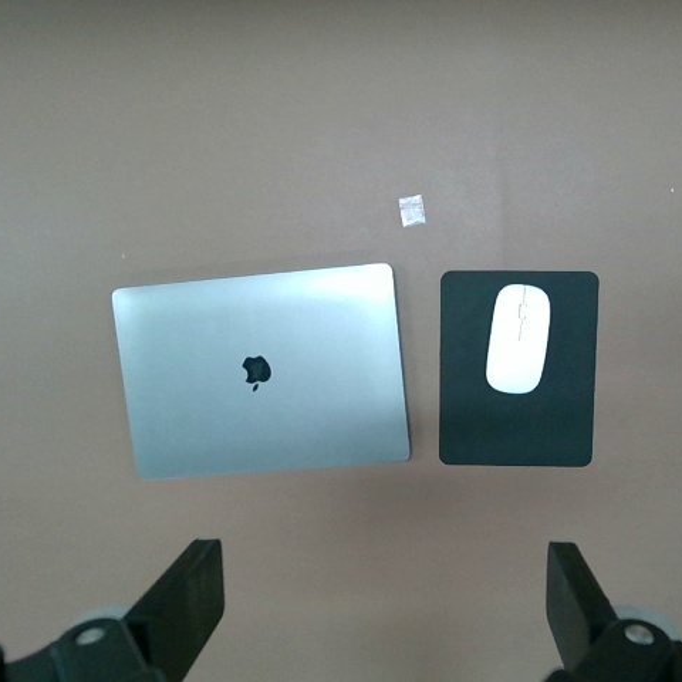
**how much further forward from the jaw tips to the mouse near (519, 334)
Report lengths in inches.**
Roughly 16.5 in.

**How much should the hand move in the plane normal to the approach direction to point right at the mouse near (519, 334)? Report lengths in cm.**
11.3 cm to the right; 3.9 cm up.

